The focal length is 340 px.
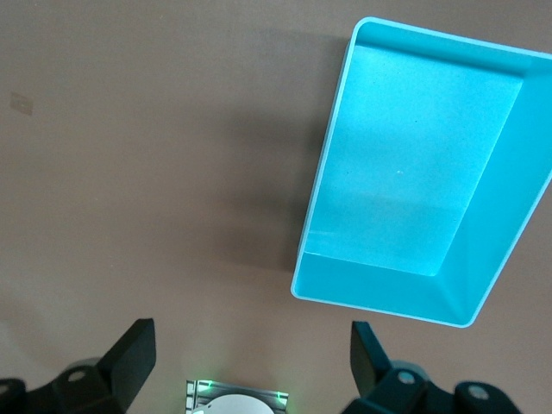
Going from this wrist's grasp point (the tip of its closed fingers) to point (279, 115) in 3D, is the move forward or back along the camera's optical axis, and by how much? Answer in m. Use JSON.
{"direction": "forward", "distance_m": 0.276}

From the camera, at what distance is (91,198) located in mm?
499

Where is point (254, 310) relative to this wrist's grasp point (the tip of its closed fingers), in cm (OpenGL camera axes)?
(-3.0, -11.5, -40.4)

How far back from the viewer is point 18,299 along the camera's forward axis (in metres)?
0.582

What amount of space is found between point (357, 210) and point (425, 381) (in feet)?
1.289

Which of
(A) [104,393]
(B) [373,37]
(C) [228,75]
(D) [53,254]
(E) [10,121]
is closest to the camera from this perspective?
(A) [104,393]

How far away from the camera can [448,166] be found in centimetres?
45.5

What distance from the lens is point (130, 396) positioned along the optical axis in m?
0.125

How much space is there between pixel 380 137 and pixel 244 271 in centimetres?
28.8

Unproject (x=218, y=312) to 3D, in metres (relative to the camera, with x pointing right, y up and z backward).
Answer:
(-0.102, -0.179, -0.573)

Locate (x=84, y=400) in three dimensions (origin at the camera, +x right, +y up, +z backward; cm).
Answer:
(-5.5, -5.5, -9.5)

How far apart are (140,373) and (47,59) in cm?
45.7

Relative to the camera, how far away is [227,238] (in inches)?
20.28

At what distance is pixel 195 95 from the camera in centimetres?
43.4

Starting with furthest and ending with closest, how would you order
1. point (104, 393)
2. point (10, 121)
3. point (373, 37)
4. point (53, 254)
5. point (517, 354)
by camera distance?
1. point (517, 354)
2. point (53, 254)
3. point (10, 121)
4. point (373, 37)
5. point (104, 393)

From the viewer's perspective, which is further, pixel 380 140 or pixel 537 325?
pixel 537 325

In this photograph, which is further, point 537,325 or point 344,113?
point 537,325

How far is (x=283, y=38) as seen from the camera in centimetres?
40.4

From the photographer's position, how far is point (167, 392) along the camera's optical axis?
2.160 feet

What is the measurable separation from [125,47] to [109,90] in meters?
0.059

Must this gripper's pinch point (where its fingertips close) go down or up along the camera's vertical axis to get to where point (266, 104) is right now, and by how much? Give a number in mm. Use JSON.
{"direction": "up", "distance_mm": 195}

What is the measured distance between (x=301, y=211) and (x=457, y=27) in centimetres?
30.0

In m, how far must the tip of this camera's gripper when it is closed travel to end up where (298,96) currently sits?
0.337

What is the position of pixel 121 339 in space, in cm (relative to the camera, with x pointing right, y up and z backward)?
(-6.1, -5.1, -12.9)

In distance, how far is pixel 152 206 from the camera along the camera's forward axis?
0.500 m

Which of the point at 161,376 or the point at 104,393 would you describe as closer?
the point at 104,393

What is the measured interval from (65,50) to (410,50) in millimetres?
428
